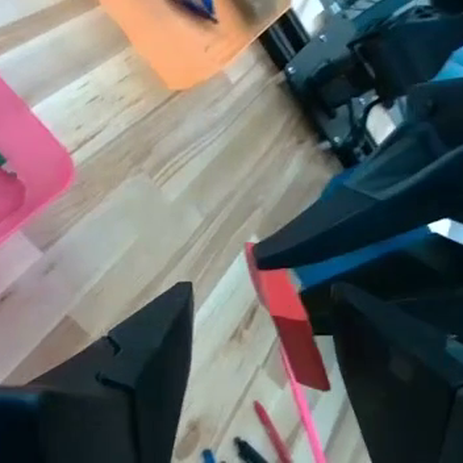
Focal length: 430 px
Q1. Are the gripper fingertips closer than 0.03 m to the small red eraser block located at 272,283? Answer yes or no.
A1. Yes

